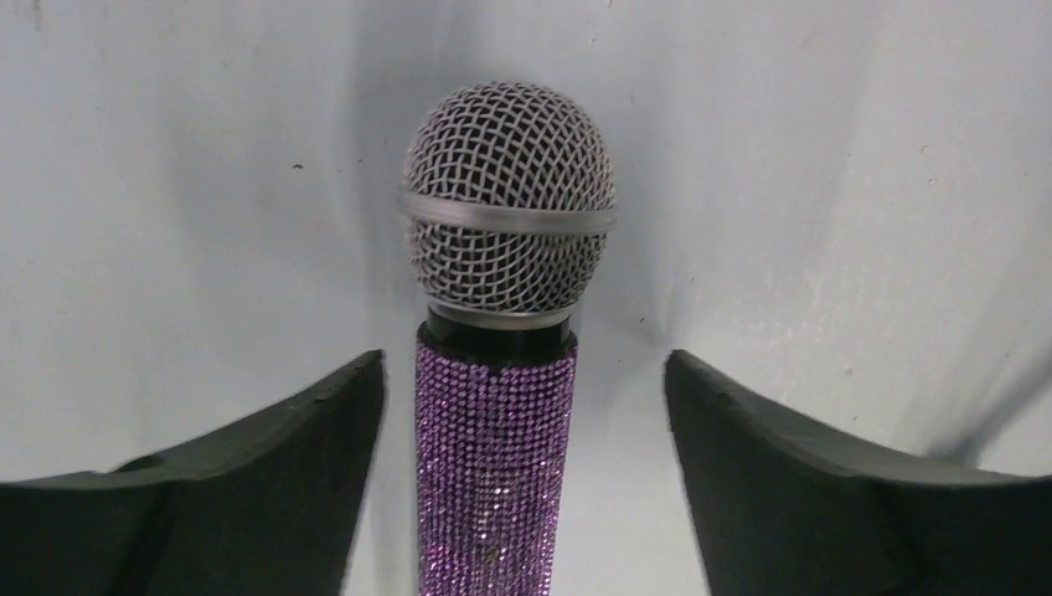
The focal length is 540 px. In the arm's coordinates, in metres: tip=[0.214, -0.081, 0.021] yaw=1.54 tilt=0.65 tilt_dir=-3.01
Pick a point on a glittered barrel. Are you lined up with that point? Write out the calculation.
Glittered barrel: pixel (491, 404)
Where the gripper would land if lowered vertically: (523, 366)
Error right in the image ≈ -0.004 m
Error up in the image ≈ 0.002 m
Image right, in the arm's axes = (cos(yaw), sin(yaw)) = (cos(1.54), sin(1.54)) = (0.031, 1.000)
Image up, in the arm's axes = (-sin(yaw), cos(yaw)) = (-1.000, 0.031)
Move = error right × image right + error up × image up = -0.004 × (0.031, 1.000) + 0.002 × (-1.000, 0.031) = (-0.002, -0.004) m
Goal = tip + move = (0.214, -0.081) + (-0.002, -0.004) = (0.212, -0.085) m
Distance to move = √((-0.002)² + (-0.004)²) = 0.004 m
Lined up (within 0.02 m)? 0.004 < 0.02, so yes
